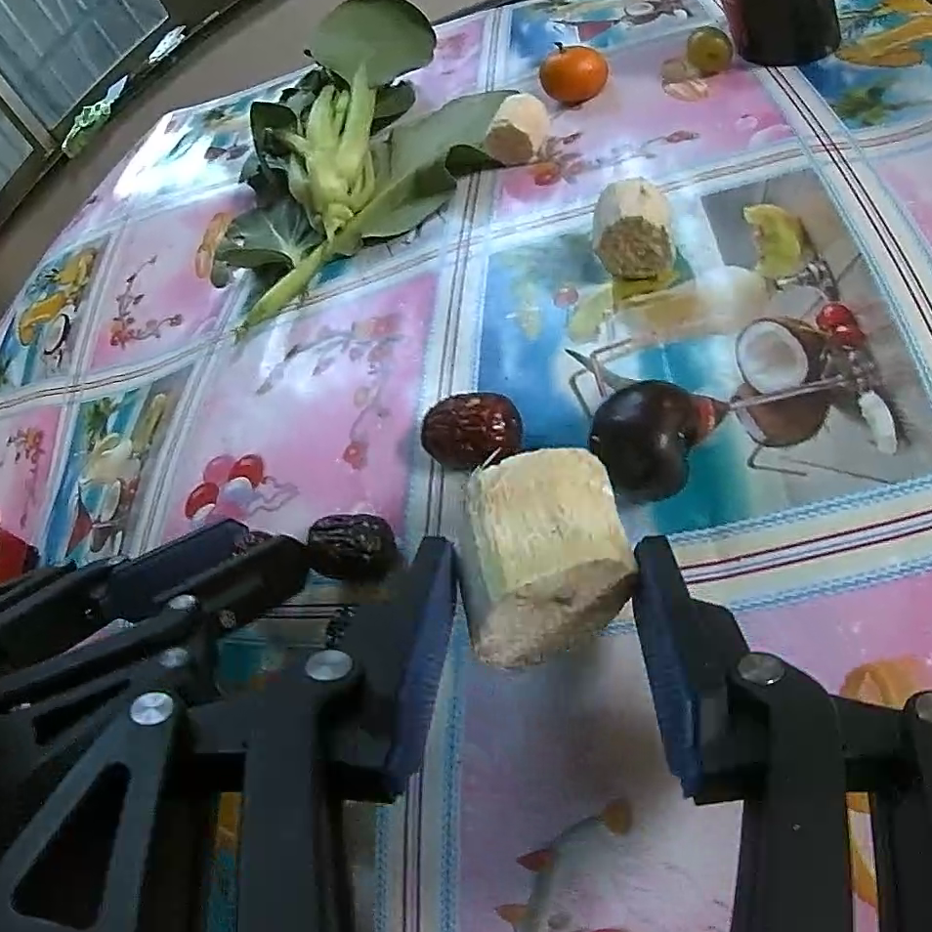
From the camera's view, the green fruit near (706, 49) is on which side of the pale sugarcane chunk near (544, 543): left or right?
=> Right
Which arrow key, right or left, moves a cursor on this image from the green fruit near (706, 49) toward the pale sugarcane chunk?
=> Left
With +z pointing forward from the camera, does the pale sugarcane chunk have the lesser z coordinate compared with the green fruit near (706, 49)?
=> Yes
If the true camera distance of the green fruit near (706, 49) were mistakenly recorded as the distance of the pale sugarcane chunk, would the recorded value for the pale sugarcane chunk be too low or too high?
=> Too high
